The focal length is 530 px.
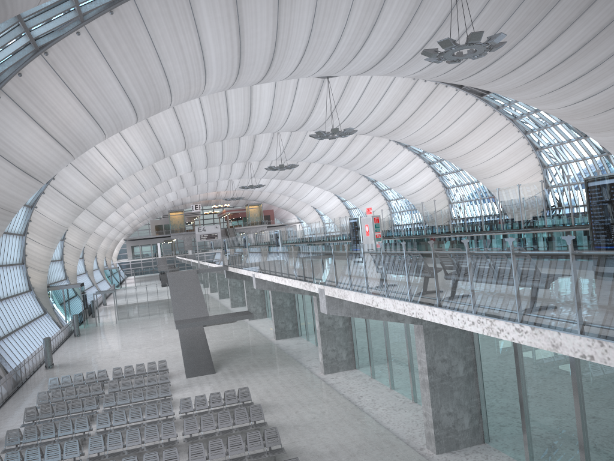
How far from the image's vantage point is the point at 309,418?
1854 cm

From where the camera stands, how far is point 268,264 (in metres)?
20.4

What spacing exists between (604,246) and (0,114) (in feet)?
81.7

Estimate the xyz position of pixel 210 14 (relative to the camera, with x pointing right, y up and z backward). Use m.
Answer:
(-4.58, 10.20, -25.17)

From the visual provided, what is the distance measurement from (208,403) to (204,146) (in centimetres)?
4434

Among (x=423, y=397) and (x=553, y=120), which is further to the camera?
(x=553, y=120)

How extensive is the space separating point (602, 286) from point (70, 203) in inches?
1746

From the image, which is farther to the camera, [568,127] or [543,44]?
[568,127]

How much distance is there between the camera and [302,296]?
32595mm

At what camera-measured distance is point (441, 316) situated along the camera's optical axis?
27.5 feet

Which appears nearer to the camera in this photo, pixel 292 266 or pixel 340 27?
pixel 292 266

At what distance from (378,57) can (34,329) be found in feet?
99.9

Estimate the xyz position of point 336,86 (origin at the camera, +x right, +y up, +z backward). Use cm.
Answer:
(255, 1238, -4566)

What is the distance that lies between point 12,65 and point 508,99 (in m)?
40.1

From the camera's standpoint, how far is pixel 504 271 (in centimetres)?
673

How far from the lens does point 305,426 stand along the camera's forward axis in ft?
58.3

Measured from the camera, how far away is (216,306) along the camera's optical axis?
55.2 metres

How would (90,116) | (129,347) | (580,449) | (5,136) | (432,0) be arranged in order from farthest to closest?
(129,347) → (432,0) → (90,116) → (5,136) → (580,449)

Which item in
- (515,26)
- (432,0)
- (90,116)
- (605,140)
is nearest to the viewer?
(90,116)

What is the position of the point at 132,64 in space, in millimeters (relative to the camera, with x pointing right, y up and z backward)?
(-8329, 7928, -25427)

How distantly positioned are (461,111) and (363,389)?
3586 centimetres

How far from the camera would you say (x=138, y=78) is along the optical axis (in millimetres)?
26403

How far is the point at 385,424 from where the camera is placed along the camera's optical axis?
687 inches
